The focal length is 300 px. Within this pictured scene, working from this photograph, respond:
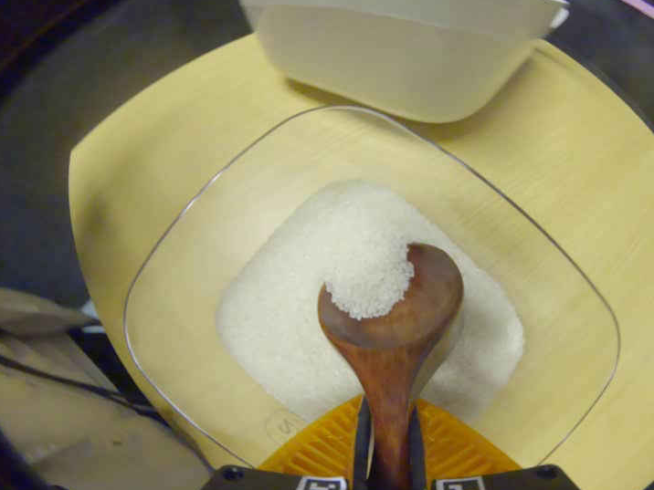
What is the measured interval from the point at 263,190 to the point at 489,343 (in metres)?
0.21

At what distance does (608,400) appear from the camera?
13.9 centimetres

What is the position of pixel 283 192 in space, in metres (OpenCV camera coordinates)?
(-0.036, -0.048, 0.232)

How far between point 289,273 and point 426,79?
0.536 ft

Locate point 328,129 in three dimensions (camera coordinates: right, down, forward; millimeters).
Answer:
(-4, -117, 242)

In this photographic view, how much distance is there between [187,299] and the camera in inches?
8.91

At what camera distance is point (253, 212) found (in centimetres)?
23.3

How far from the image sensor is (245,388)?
19.8cm

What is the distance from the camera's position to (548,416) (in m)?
0.15

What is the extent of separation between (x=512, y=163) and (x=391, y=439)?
0.824 ft

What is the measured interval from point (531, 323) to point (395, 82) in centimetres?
22.4

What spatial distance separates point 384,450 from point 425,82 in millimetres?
223

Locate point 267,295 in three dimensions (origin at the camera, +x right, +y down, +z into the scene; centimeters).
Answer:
(-3.8, 3.4, 18.0)

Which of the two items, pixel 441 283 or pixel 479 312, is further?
pixel 479 312

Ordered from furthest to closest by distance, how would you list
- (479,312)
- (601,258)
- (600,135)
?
1. (600,135)
2. (601,258)
3. (479,312)

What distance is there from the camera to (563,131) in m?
0.21

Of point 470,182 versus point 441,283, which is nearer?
point 441,283

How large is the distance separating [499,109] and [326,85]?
0.17 metres

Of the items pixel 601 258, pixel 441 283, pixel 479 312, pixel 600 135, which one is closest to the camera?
pixel 441 283

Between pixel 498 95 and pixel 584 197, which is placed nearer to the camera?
pixel 584 197

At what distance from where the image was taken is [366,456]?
0.252 feet

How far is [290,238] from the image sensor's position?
18.9 cm

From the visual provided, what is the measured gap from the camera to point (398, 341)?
117 mm
